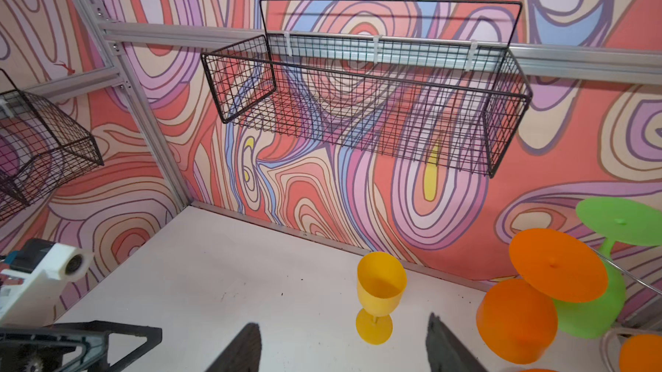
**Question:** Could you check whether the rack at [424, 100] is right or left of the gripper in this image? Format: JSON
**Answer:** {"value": "right"}

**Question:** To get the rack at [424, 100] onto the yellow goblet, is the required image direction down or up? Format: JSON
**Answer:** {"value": "down"}

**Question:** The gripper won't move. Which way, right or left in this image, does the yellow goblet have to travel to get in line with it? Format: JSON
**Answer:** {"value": "left"}

